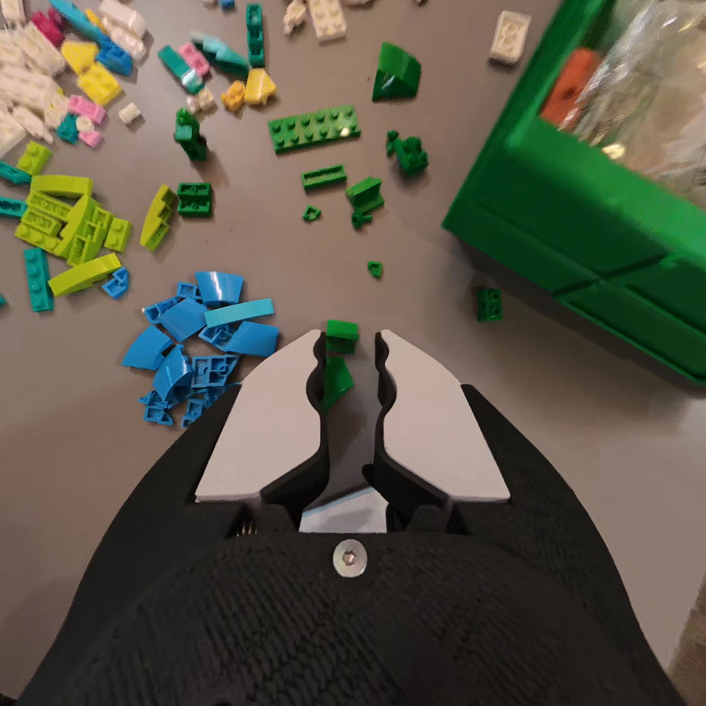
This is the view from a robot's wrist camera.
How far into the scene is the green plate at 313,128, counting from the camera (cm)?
Estimated at 16.0 cm.
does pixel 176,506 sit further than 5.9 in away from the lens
No.
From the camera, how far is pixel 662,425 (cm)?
It's 16.2 cm away.
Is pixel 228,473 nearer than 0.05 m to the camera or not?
No.
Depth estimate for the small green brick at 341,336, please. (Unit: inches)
Roughly 6.0 in from the viewpoint.
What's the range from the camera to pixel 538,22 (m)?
0.170 m or so.
